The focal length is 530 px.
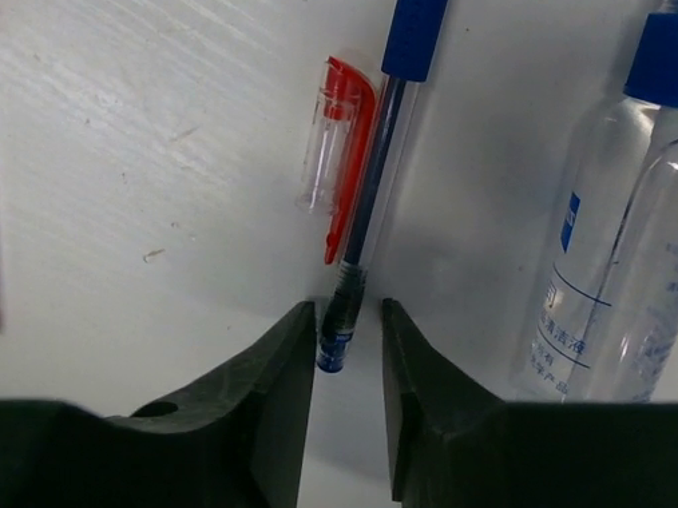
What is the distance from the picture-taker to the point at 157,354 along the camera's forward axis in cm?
16.1

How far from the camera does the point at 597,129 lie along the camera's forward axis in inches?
4.50

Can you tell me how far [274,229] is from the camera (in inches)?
5.48

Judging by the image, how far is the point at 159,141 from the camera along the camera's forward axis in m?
0.129

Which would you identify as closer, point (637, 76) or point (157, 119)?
point (637, 76)

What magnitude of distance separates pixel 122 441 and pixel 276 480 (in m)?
0.059

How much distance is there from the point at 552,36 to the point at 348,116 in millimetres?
49

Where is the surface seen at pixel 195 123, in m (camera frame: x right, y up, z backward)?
(-0.034, 0.031, -0.127)

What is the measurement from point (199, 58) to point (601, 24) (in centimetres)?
9.0

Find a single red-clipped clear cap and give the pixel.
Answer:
[332,150]

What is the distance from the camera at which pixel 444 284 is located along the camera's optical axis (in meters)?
0.145

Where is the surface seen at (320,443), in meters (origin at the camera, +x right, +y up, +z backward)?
(-0.006, -0.063, -0.176)

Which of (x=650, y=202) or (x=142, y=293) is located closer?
(x=650, y=202)

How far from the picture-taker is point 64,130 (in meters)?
0.129

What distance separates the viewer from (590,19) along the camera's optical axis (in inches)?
4.38

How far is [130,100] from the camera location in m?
0.125

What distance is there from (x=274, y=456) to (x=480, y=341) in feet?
0.266

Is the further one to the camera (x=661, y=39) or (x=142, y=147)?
(x=142, y=147)
